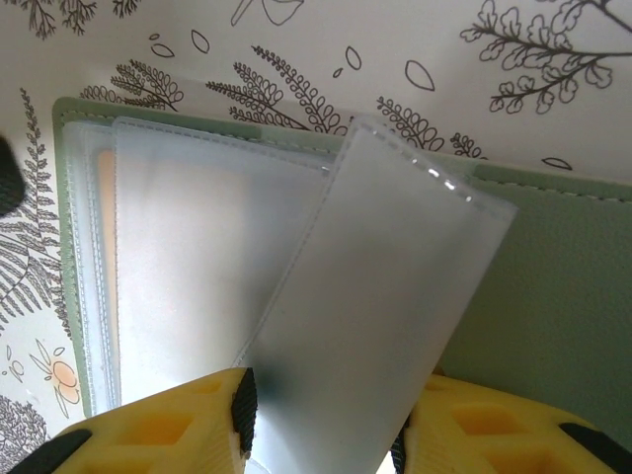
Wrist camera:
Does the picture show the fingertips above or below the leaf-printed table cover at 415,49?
The fingertips appear below the leaf-printed table cover at 415,49 in the picture.
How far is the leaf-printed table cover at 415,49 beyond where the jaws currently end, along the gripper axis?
Moving straight along its axis, the tool tip reaches the level of the leaf-printed table cover at 415,49 after 0.9 cm.
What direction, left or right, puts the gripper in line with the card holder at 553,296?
The lateral correction needed for the card holder at 553,296 is to the right.
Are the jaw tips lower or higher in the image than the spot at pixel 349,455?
In the image, the jaw tips appear higher than the spot at pixel 349,455.
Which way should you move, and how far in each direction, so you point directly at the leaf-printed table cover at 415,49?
For the TCP to aim directly at the leaf-printed table cover at 415,49, the required in-plane correction is 1.7 cm right and 7.3 cm up.
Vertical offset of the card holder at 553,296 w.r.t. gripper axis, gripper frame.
In the wrist view, the vertical jog that puts the tool tip in line with the card holder at 553,296 is 3.1 cm up.
